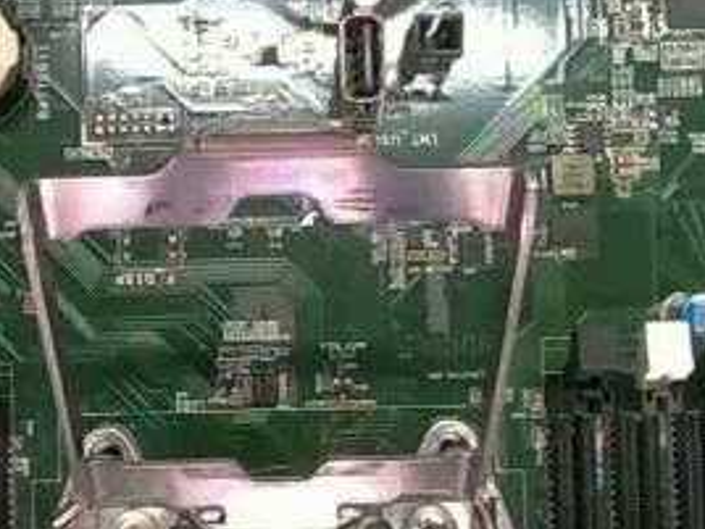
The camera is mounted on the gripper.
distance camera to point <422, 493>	166 mm
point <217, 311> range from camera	170 mm
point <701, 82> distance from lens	182 mm
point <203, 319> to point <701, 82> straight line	91 mm
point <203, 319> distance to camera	170 mm
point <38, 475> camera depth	164 mm
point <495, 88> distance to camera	179 mm
